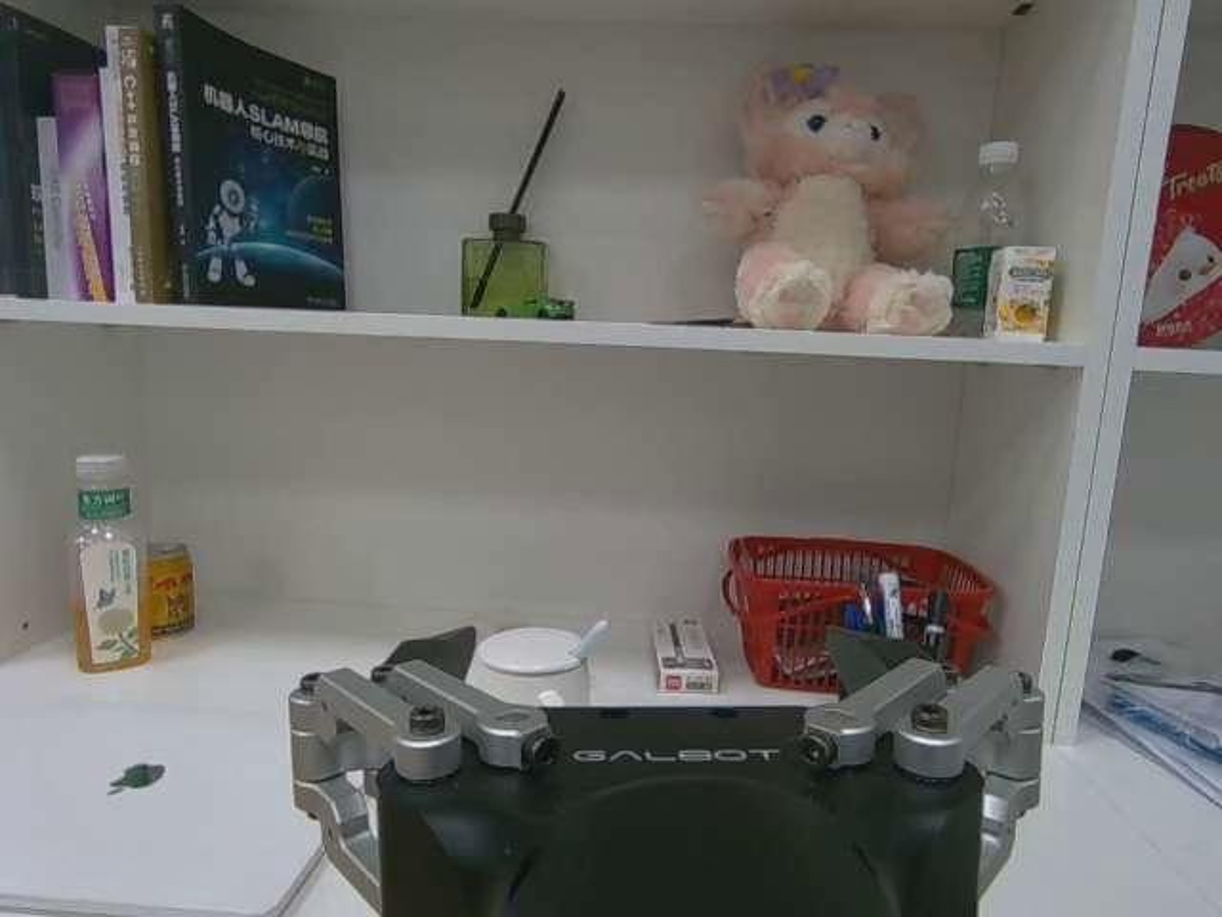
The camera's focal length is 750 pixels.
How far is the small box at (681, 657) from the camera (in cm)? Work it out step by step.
Real size ≈ 6.0 cm
Edges: (655, 660), (712, 654)
Size in the image = sqrt((712 - 655)^2 + (660 - 654)^2) = 57 px
Depth = focal length * real size / size in the image = 750 * 6.0 / 57 = 78.9 cm
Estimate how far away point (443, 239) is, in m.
0.841
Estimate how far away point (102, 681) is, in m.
0.689
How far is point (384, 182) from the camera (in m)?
0.833
